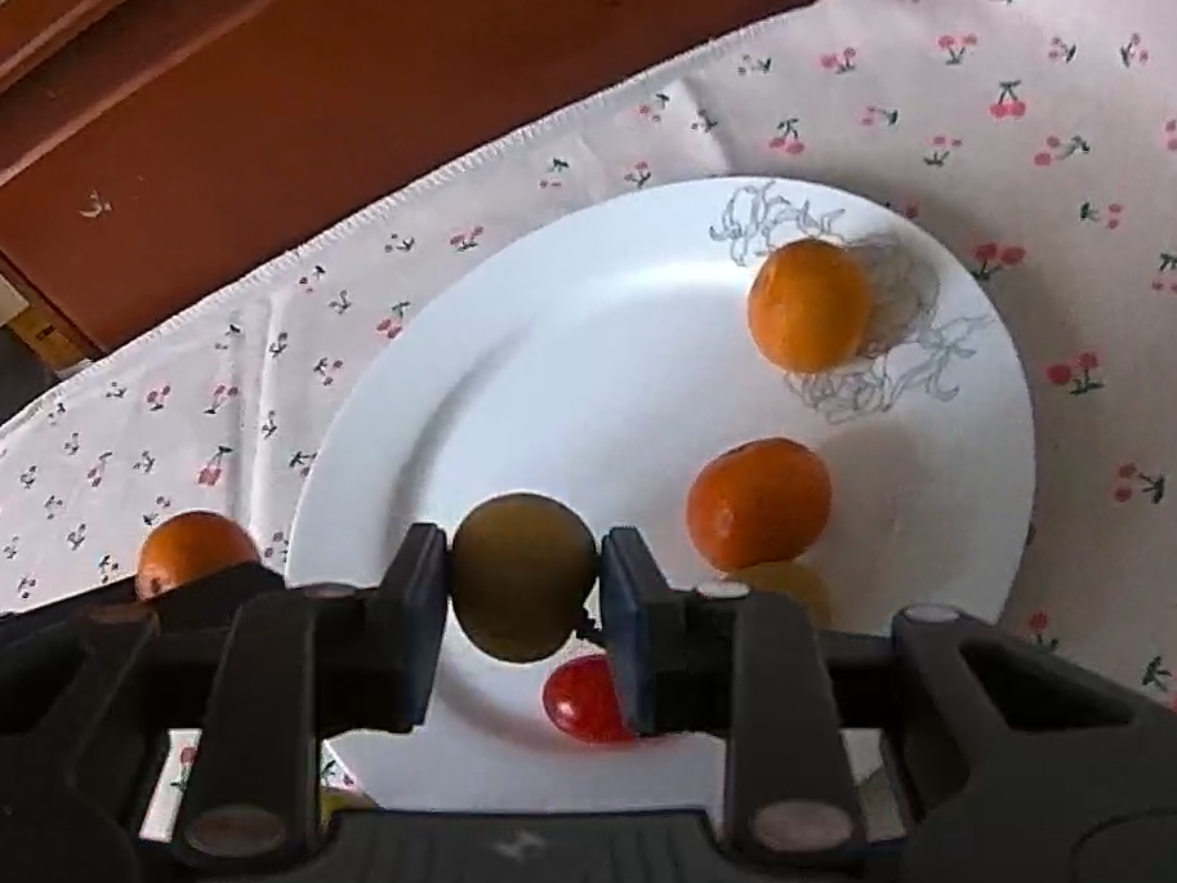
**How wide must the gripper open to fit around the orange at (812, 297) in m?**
about 0.031 meters

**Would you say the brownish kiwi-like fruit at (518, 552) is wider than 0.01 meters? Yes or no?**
yes

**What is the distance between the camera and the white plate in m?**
about 0.282 meters

